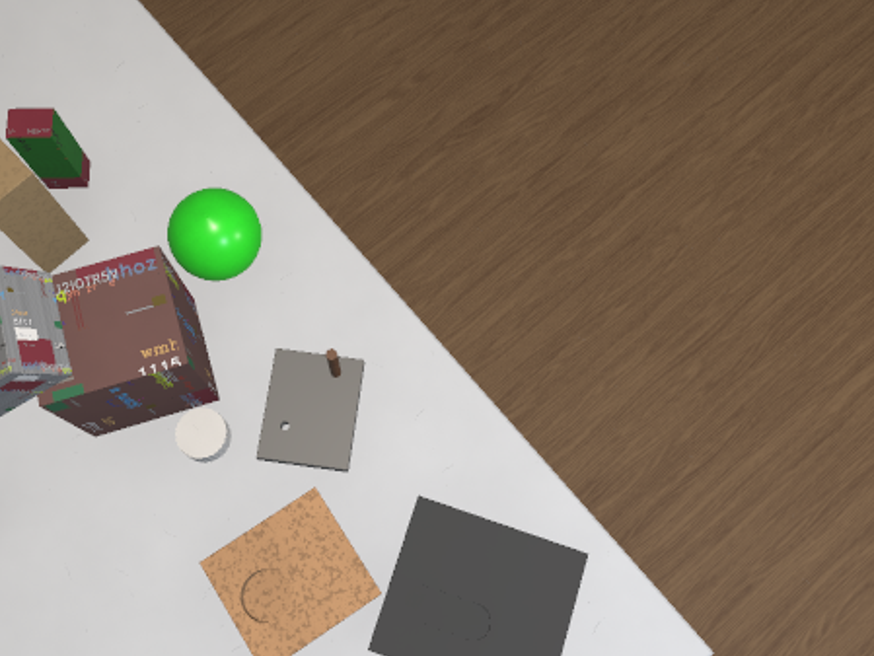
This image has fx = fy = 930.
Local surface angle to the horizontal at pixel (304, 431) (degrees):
0°
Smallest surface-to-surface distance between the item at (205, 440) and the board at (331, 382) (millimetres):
22 millimetres
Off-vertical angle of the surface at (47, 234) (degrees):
0°
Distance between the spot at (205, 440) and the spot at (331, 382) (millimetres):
96 millimetres
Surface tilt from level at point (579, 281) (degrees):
0°
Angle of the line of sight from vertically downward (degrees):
16°
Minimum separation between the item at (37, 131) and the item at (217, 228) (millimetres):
84 millimetres
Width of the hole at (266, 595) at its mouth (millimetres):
33 millimetres
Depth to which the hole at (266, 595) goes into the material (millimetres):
14 millimetres
